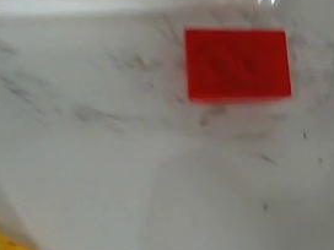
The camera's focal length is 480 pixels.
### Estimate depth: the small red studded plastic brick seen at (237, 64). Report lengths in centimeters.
21.3 cm.

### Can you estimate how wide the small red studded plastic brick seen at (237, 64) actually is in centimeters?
3.3 cm.

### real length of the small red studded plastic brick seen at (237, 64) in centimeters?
4.8 cm.

